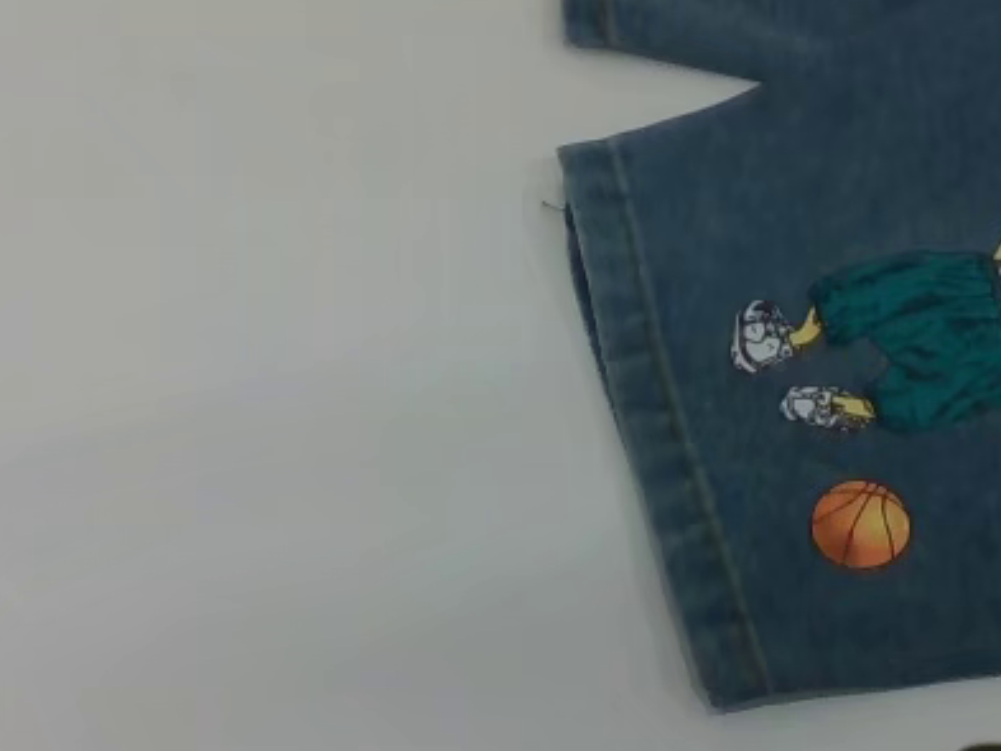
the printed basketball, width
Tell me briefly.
roughly 2.6 cm
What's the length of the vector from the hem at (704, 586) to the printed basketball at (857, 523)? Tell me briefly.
4.5 cm or so.
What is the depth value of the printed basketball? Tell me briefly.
It's roughly 42.7 cm from the lens.
